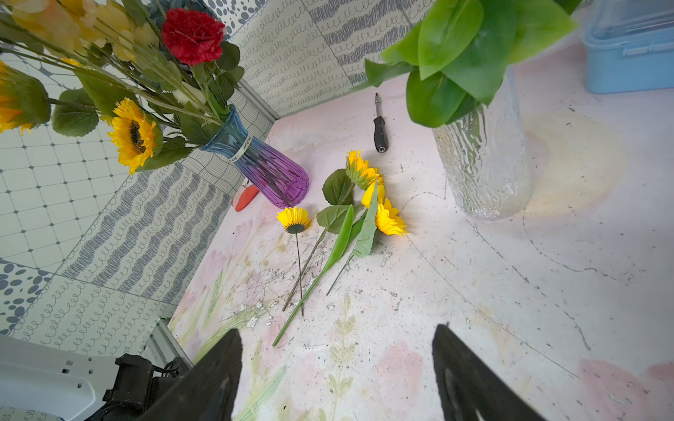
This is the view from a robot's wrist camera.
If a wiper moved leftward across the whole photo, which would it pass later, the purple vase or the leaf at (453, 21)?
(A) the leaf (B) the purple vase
(B) the purple vase

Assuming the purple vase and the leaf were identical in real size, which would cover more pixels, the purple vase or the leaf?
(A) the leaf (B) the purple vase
(A) the leaf

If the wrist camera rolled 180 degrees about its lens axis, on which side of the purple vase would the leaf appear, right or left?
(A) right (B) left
(B) left

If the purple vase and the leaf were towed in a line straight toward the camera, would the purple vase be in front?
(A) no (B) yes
(A) no

